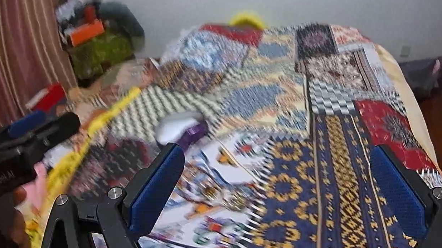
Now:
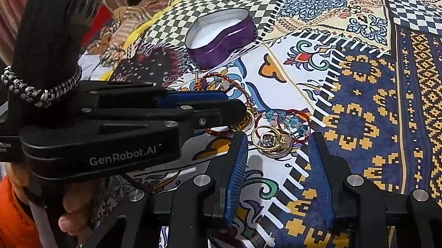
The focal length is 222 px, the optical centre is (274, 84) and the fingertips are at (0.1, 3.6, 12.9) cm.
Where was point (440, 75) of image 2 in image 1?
[347, 144]
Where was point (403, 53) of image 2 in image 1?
[319, 134]
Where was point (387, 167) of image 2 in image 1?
[308, 207]
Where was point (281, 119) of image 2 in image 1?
[238, 189]
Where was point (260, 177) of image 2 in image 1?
[232, 222]
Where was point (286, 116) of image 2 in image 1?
[241, 187]
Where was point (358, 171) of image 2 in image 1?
[290, 211]
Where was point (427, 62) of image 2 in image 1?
[337, 136]
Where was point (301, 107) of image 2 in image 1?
[249, 181]
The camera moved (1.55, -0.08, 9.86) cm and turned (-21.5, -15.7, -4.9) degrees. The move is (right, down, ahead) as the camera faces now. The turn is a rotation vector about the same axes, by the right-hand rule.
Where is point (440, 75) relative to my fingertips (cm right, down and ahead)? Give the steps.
Match in image 1: (347, 144)
Lens distortion: too large to triangulate
Estimated depth ≈ 18.2 cm
Right of the camera ≈ 17.1 cm
Down from the camera ≈ -0.9 cm
Offset = (right, down, depth) - fingertips = (17.1, -0.9, 18.2) - (0.1, 3.6, 12.9) = (17.0, -4.5, 5.3) cm
Would closing now pinch that exact spot? no
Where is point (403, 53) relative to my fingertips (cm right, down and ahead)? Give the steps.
Match in image 1: (319, 134)
Lens distortion: too large to triangulate
Estimated depth ≈ 21.8 cm
Right of the camera ≈ 14.5 cm
Down from the camera ≈ -3.5 cm
Offset = (right, down, depth) - fingertips = (14.5, -3.5, 21.8) - (0.1, 3.6, 12.9) = (14.4, -7.1, 8.9) cm
Would closing now pinch that exact spot? no
